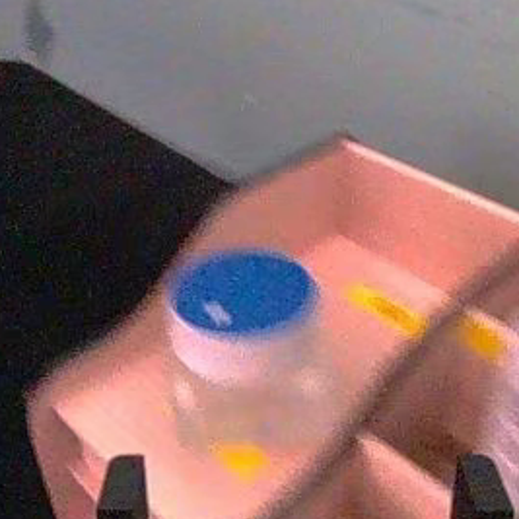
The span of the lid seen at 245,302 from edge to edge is 4.7 centimeters.
